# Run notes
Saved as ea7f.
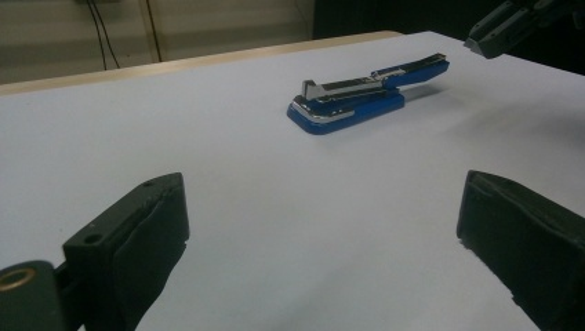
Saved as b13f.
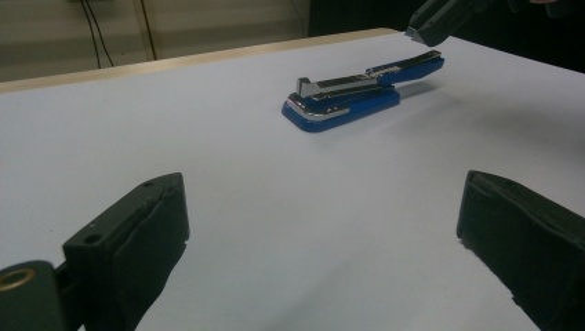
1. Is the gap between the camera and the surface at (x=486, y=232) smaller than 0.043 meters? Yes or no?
no
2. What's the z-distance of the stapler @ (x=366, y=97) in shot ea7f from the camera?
0.313 meters
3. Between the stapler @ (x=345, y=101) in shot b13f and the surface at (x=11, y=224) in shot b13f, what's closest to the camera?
the surface at (x=11, y=224) in shot b13f
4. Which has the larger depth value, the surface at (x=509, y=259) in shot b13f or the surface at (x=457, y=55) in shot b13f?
the surface at (x=457, y=55) in shot b13f
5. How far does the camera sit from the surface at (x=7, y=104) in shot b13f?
0.295 meters
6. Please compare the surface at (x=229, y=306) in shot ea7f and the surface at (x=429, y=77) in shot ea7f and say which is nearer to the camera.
the surface at (x=229, y=306) in shot ea7f
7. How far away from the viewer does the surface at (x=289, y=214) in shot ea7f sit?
0.205 meters
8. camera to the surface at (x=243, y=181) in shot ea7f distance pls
0.229 meters
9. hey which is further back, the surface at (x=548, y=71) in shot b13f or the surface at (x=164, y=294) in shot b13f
the surface at (x=548, y=71) in shot b13f
